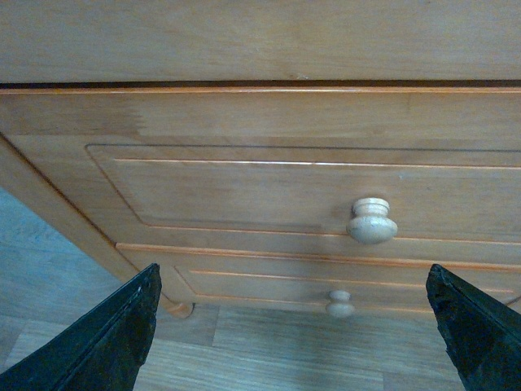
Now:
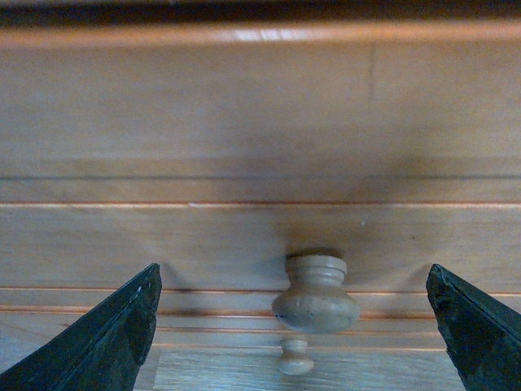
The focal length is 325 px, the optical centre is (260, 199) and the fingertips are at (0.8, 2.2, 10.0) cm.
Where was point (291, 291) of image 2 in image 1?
[358, 216]
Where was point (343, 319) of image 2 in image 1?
[389, 230]
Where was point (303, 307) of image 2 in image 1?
[367, 222]
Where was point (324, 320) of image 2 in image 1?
[378, 229]
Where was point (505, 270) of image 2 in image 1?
[486, 216]
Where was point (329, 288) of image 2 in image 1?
[380, 214]
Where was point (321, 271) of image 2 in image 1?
[375, 206]
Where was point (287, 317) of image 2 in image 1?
[357, 228]
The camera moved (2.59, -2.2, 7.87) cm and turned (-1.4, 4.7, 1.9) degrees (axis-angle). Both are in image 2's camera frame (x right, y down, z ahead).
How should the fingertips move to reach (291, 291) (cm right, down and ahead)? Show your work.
In image 1: (358, 216)
Lens distortion: small
Corrected for the turn = (358, 216) rotated by (1.4, -4.7, -1.9) degrees = (330, 205)
Shift in y = 205 - 291 = -86 px
Pixels from centre = 205 - 199 = 6 px
Depth = (focal length · move down - pixels from centre · move ahead) / shift = (325 · (-2.2) - 6 · 7.87) / (-86) = (-715 - 47.22) / (-86) = -762.22 / (-86) = 8.9 cm
Right of the camera = (x - centre x) · depth / focal length = (291 - 260) · 8.9 / 325 = 0.8 cm
Down from the camera = (y - centre y) · depth / focal length = (291 - 199) · 8.9 / 325 = 2.5 cm
From the fingertips = (right, down, depth) - fingertips = (0.8, 2.5, 8.9) - (0.8, 2.2, 10.0) = (0.0, 0.3, -1.1) cm
Between the fingers? yes
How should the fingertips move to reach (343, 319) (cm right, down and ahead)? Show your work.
In image 1: (389, 230)
Lens distortion: small
Corrected for the turn = (389, 230) rotated by (1.4, -4.7, -1.9) degrees = (360, 218)
Shift in y = 218 - 319 = -101 px
Pixels from centre = 218 - 199 = 19 px
Depth = (focal length · move down - pixels from centre · move ahead) / shift = (325 · (-2.2) - 19 · 7.87) / (-101) = (-715 - 149.53) / (-101) = -864.53 / (-101) = 8.6 cm
Right of the camera = (x - centre x) · depth / focal length = (343 - 260) · 8.6 / 325 = 2.2 cm
Down from the camera = (y - centre y) · depth / focal length = (319 - 199) · 8.6 / 325 = 3.2 cm
From the fingertips = (right, down, depth) - fingertips = (2.2, 3.2, 8.6) - (0.8, 2.2, 10.0) = (1.4, 1.0, -1.4) cm
Between the fingers? yes
